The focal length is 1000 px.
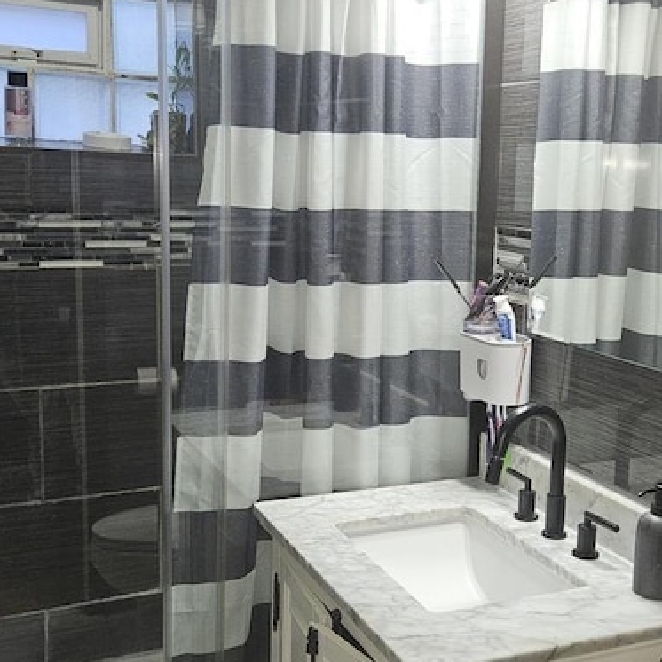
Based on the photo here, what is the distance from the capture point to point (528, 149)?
83.5 inches

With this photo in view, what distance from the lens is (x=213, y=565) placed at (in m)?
2.22

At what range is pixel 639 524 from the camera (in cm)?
164

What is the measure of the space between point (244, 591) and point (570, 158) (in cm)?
118

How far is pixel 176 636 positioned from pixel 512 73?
1.44m

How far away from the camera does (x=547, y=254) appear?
204 centimetres

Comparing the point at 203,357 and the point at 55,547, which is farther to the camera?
the point at 55,547

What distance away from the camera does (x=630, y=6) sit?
1760 mm

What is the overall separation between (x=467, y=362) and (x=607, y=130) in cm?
59

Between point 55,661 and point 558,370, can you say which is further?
point 55,661

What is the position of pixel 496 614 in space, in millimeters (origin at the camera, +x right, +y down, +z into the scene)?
(265, 456, 1590)

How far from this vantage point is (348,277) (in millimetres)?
2195

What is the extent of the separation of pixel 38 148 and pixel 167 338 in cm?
87

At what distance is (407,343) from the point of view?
2.26 meters

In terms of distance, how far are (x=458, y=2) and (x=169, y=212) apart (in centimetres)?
77

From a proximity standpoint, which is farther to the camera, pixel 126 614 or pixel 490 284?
pixel 126 614

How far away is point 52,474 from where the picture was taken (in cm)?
291

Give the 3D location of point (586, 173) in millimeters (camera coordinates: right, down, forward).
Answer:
(493, -305, 1904)

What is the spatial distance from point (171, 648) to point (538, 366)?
3.36 feet

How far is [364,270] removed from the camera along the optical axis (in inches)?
86.3

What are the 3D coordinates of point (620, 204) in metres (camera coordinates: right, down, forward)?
(0.54, -0.23, 1.82)
